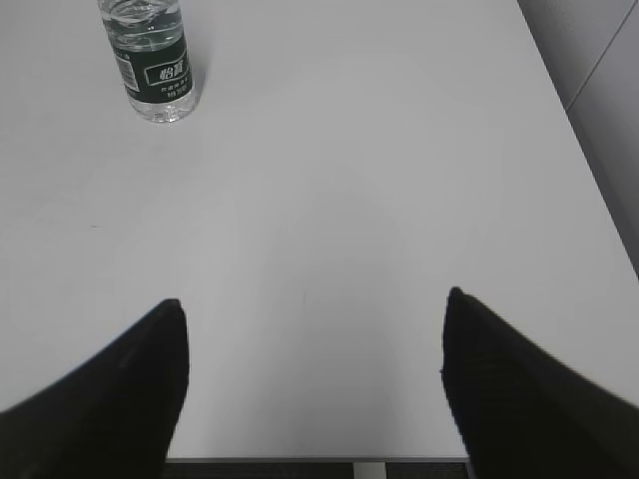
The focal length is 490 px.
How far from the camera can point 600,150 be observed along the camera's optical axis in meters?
0.51

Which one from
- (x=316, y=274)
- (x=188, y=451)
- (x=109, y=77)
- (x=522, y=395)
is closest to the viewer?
(x=522, y=395)

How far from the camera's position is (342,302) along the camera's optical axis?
35.9 cm

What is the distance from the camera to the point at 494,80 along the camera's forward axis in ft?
1.72

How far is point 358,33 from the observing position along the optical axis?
55.6cm

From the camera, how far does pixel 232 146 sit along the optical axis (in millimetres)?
442

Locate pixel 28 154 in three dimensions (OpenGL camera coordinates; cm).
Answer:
(-24.8, 5.7, -41.7)

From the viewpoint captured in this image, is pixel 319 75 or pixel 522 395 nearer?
pixel 522 395

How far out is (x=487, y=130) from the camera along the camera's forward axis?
1.569ft

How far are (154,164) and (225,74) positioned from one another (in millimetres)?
133

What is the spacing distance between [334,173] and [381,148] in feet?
0.18

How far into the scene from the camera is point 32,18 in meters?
0.53

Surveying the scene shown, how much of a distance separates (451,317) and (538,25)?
2.100ft

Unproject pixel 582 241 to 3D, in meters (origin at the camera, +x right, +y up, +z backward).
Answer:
(0.215, -0.017, -0.408)

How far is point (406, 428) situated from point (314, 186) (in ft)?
0.67

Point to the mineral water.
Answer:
[153,60]

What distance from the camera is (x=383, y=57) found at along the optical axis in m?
0.53

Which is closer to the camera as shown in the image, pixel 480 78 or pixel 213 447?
pixel 213 447
